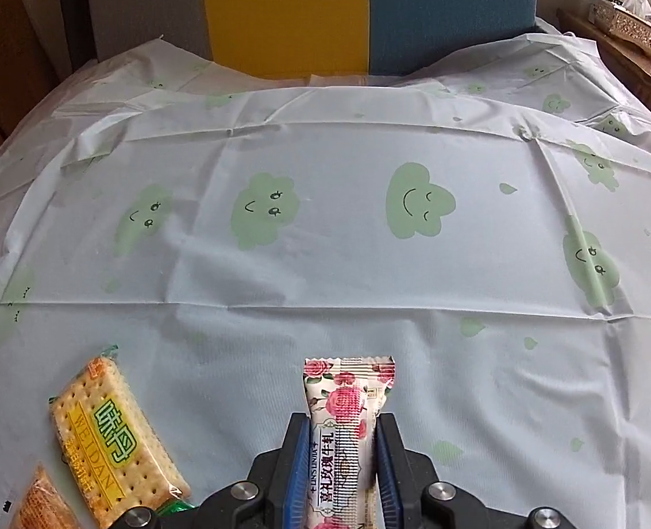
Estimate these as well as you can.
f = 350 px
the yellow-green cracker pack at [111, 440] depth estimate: 129 mm
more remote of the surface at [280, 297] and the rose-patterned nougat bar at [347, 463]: the surface at [280, 297]
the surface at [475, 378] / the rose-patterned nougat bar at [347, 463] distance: 88 mm
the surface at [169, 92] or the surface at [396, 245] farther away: the surface at [169, 92]
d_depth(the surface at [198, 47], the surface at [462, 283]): 539 mm
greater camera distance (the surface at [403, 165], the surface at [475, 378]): the surface at [403, 165]
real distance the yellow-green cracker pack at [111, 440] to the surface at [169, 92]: 580 mm
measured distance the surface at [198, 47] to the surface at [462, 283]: 872 mm
